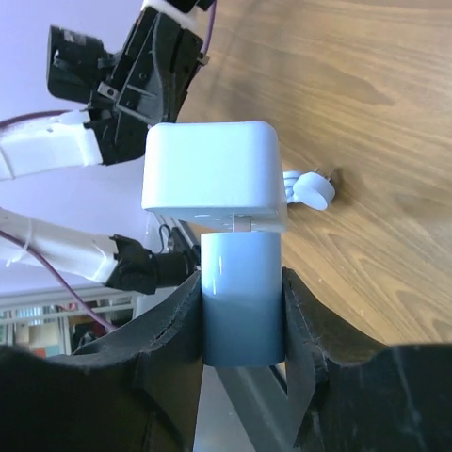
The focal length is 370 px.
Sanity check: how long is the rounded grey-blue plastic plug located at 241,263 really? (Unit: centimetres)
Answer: Approximately 4.1 cm.
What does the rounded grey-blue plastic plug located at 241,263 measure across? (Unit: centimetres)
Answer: Approximately 2.5 cm.
